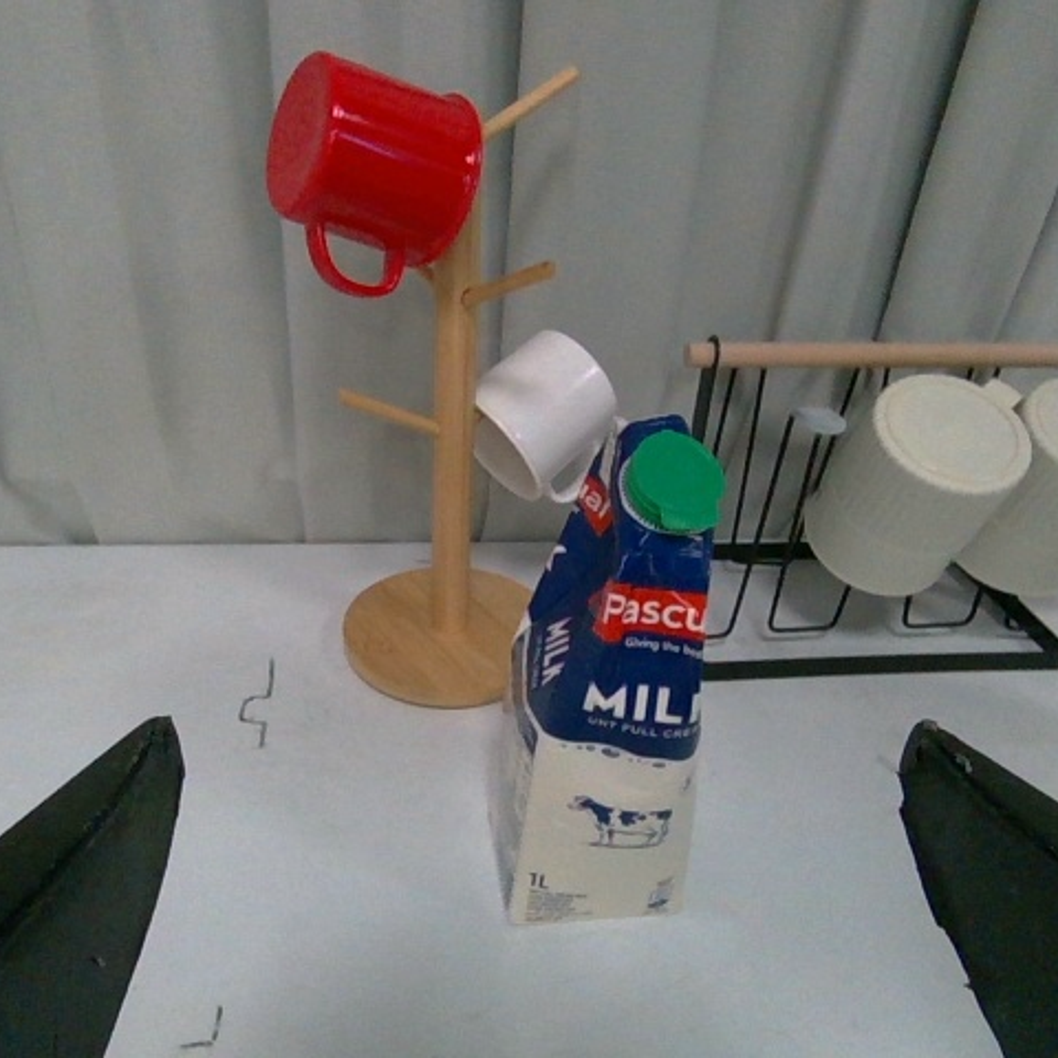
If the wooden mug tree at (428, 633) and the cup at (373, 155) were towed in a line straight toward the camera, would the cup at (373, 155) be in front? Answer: yes
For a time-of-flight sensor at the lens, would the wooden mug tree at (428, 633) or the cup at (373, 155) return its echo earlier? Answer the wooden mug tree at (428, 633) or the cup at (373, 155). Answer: the cup
